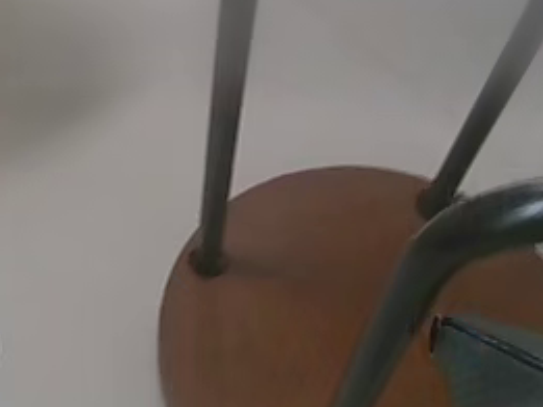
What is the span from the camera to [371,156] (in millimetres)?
244

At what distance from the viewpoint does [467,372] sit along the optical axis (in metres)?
0.098

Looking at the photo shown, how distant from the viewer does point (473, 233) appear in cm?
8.9

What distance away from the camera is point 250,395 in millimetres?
194

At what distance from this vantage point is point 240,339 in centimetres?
20.2

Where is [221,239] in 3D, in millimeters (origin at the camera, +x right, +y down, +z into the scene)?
(-13, 9, 202)

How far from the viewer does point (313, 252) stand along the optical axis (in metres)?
0.220

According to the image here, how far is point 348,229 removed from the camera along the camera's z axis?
22.6 cm

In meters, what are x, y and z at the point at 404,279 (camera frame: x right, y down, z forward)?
(0.015, 0.009, 0.099)

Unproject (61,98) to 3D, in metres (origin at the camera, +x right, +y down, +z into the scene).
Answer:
(-0.064, -0.032, 0.247)

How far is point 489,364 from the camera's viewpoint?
9.3 centimetres

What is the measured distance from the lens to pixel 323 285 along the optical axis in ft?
0.704
